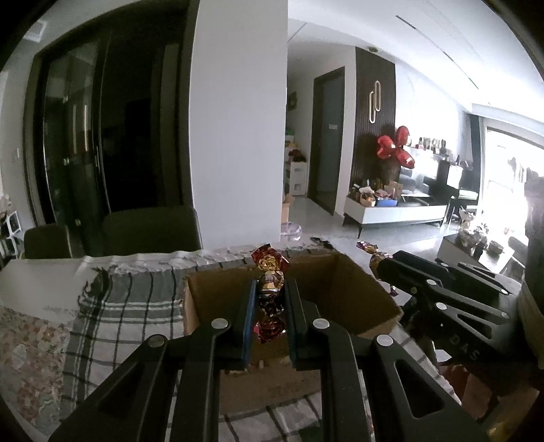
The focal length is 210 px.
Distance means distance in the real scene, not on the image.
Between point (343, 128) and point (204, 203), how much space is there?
77.75 inches

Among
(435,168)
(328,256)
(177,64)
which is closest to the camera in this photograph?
(328,256)

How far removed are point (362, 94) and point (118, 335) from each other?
269.1 cm

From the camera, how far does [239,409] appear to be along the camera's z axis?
19.2cm

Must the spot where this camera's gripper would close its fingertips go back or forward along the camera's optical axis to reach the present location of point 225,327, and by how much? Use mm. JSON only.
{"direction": "back", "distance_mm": 57}

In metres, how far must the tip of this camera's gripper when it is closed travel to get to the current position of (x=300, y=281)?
0.18

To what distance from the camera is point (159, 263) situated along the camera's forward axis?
19.79 inches

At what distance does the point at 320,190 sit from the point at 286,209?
1.49m

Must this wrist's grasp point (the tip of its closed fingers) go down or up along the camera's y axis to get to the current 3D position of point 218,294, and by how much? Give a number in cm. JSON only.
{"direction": "down", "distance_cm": 5.1}

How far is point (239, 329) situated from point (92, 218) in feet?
5.76

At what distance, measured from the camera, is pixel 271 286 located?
0.12 meters

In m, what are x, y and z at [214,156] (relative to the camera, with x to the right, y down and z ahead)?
(-0.330, -0.445, 1.159)

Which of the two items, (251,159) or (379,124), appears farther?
(379,124)

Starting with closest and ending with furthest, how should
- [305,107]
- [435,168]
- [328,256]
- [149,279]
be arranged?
[328,256]
[149,279]
[435,168]
[305,107]

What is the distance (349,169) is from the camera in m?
2.29

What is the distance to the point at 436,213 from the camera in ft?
8.01

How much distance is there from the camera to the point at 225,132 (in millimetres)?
1114

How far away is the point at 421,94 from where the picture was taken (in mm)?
1925

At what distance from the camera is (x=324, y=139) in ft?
9.38

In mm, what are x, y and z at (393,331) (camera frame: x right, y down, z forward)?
(238, 193, 317)

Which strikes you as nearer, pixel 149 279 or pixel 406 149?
pixel 149 279

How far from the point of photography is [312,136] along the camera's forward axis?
3.06m

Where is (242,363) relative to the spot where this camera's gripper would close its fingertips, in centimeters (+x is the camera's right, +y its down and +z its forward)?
(-1.0, 1.2, -6.8)

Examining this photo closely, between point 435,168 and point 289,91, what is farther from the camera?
point 289,91

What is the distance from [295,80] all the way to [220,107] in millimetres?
3065

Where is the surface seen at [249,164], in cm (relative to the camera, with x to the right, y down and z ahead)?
(-12.7, -41.0, 123.9)

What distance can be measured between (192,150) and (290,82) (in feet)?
10.82
